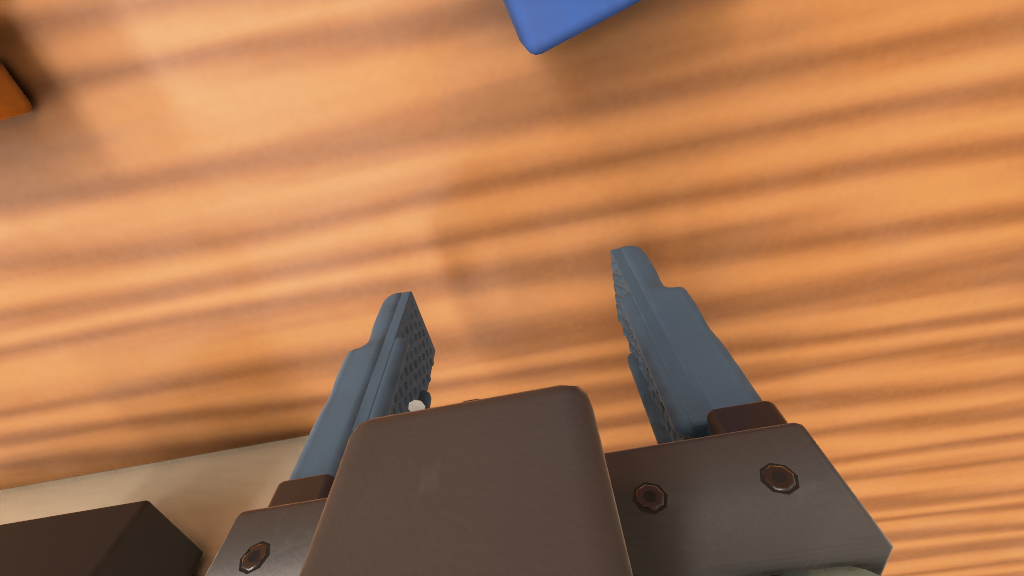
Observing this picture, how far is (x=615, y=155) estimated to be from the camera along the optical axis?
16.8 centimetres

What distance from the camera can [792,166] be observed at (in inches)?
6.77

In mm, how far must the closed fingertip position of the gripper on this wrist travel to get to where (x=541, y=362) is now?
71

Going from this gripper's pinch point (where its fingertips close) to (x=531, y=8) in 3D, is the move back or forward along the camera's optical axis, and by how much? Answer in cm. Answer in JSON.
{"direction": "back", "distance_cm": 5.5}

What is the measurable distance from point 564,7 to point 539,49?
0.010m

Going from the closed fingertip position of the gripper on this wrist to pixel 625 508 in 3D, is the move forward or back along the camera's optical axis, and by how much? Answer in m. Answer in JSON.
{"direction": "back", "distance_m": 0.096}

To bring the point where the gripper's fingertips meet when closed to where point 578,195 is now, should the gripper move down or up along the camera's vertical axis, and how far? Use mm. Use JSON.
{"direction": "up", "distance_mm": 42}

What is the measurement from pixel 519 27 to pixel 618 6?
23 millimetres

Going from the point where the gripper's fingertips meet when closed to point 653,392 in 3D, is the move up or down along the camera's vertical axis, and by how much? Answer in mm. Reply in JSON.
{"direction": "down", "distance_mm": 22}

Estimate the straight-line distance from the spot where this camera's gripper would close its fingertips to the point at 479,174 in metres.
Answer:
0.053

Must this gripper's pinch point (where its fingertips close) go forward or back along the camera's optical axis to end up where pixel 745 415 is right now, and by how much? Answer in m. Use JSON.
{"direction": "back", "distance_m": 0.078}

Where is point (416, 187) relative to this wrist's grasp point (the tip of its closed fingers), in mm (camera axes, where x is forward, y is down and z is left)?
(15, -45, 39)

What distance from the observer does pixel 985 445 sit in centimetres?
26.1

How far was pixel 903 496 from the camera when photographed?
285mm

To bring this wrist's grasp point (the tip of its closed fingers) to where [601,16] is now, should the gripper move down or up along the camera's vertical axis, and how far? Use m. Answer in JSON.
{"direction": "up", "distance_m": 0.069}

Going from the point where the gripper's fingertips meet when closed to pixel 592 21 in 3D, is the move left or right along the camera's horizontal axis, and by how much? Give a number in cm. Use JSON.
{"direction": "right", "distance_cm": 1.7}

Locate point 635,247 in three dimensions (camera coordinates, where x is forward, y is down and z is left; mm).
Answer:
(144, -13, -40)

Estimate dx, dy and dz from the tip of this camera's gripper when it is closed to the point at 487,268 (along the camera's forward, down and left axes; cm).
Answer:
(3.4, -1.4, 1.2)

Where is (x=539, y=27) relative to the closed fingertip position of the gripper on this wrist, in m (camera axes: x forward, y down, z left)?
(-0.053, -0.067, -0.005)
